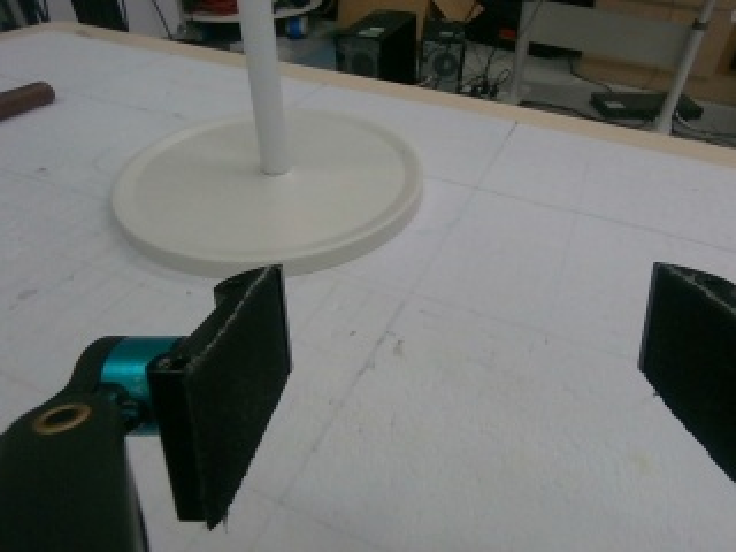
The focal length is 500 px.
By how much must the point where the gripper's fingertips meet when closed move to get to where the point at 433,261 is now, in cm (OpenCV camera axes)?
(2.0, -1.5, 18.4)

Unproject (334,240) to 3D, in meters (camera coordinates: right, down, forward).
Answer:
(-0.019, -0.021, 0.293)

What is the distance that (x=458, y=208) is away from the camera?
0.339 metres

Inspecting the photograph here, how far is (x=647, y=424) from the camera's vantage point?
0.208 meters

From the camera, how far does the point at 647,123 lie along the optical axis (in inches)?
76.48

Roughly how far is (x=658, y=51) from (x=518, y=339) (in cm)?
195.3

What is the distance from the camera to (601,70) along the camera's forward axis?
7.869 feet

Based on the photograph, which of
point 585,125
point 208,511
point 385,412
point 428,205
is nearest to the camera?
point 208,511

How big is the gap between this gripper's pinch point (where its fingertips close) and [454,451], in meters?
0.113

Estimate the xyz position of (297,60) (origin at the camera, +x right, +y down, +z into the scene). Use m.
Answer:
(-0.357, -1.113, 2.622)

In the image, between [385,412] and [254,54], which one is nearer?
[385,412]

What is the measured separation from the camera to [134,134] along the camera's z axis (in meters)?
0.426

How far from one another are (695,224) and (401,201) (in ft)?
0.668

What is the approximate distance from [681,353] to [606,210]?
0.914 ft

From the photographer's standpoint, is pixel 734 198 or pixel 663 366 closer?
pixel 663 366

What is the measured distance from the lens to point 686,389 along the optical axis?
0.279 feet

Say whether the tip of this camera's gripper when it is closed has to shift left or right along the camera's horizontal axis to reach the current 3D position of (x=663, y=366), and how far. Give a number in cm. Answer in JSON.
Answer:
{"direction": "right", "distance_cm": 3.8}

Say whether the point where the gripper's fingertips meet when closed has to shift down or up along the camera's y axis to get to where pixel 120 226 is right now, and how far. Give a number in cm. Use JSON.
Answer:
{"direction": "up", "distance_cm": 3.6}

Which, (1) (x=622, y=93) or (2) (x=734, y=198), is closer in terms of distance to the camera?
(2) (x=734, y=198)

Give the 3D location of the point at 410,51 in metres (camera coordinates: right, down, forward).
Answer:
(0.162, -0.844, 1.868)

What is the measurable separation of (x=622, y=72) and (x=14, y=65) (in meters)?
2.506

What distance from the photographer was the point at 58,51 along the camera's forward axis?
1.925 feet

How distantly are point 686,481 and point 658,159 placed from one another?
29.7cm

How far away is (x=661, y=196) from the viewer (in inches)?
13.73

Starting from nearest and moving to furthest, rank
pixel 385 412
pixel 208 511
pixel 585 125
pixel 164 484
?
1. pixel 208 511
2. pixel 164 484
3. pixel 385 412
4. pixel 585 125

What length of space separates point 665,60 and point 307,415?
2046 mm

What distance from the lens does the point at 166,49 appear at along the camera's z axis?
1.961 feet
